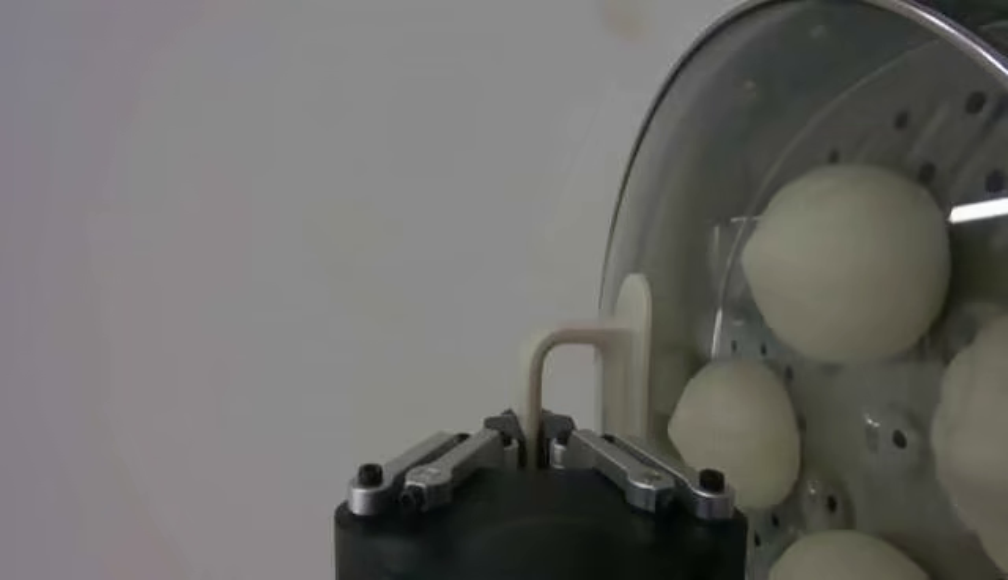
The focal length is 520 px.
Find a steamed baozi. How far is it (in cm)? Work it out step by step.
Position in the image: (848, 260)
Endpoints: (844, 164), (844, 363)
Apparent span = 363 − 164 = 199 px
Real span ≈ 7.7 cm
Distance = focal length × real span / apparent span = 520 × 7.7 / 199 = 20.1 cm
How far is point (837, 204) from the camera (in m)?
0.190
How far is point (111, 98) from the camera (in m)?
0.467
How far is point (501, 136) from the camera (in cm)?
50.3
